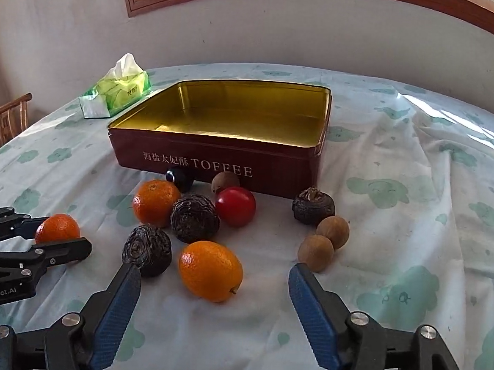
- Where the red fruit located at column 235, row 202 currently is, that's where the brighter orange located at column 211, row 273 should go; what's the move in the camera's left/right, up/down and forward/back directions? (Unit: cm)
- 1.7 cm right, 3.9 cm up, 5.0 cm forward
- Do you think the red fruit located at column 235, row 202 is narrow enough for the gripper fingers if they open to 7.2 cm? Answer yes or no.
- yes
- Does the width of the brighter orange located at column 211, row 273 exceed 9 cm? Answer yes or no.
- no
